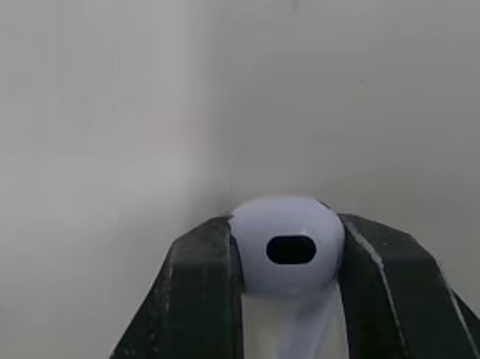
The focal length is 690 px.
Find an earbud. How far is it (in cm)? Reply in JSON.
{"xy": [289, 237], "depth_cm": 9.6}
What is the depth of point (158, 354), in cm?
6.9
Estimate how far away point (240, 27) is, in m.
0.098
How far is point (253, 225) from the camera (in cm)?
9.7
